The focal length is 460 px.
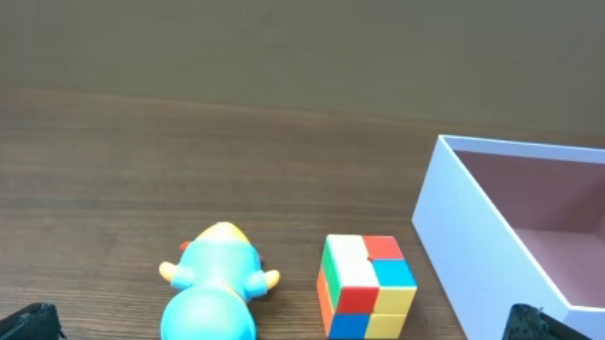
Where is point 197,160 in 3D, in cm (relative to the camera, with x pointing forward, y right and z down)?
(48.1, -11.1, -1.0)

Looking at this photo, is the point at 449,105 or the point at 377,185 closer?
the point at 377,185

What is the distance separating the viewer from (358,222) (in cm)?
42.5

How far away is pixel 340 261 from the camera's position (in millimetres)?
299

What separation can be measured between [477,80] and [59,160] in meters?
0.525

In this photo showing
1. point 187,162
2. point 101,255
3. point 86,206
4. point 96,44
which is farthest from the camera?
point 96,44

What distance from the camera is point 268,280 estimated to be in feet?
1.003

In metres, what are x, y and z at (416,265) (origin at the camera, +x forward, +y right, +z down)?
(0.384, 0.093, 0.078)

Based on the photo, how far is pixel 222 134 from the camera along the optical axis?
53.7cm

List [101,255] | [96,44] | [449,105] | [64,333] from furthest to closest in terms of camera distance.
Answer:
1. [449,105]
2. [96,44]
3. [101,255]
4. [64,333]

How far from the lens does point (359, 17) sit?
575 millimetres

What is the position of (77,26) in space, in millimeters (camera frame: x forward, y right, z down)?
(550, -275, -176)

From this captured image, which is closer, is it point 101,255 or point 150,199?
point 101,255

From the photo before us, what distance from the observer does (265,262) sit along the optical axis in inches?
14.24

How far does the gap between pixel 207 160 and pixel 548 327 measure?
429 millimetres

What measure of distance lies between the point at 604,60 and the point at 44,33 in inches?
28.71

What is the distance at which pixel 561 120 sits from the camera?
67.8 centimetres

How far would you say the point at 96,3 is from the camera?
0.538 metres

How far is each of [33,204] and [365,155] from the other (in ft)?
1.122

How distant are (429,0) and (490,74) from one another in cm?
13.9

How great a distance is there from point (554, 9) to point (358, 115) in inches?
11.01

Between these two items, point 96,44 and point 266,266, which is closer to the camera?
point 266,266

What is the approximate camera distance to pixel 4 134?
0.471 meters
